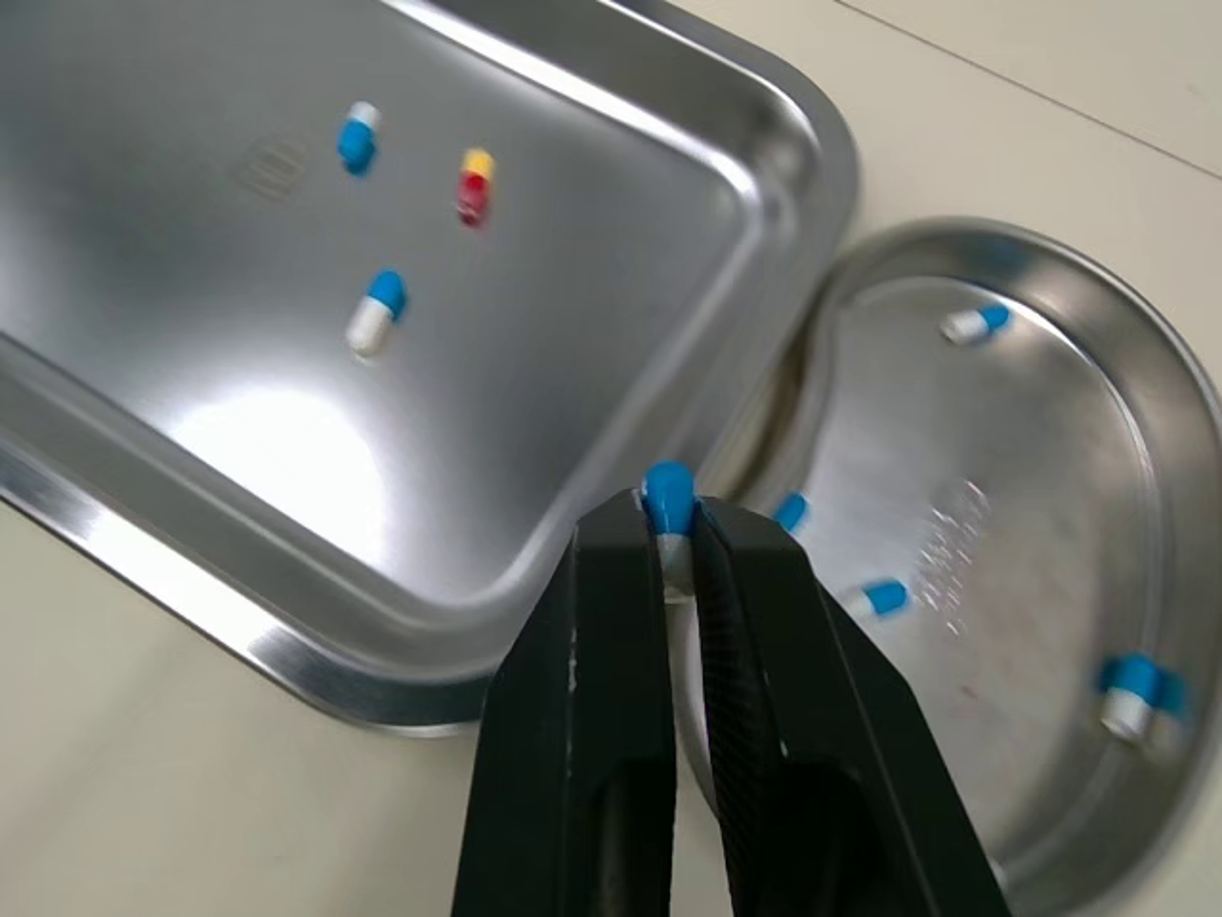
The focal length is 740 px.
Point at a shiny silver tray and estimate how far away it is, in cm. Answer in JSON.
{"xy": [354, 520], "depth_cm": 17.7}
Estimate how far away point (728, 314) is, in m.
0.20
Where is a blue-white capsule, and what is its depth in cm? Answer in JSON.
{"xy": [969, 325], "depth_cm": 20.6}
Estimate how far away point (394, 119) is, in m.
0.23
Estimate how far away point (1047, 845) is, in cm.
15.6
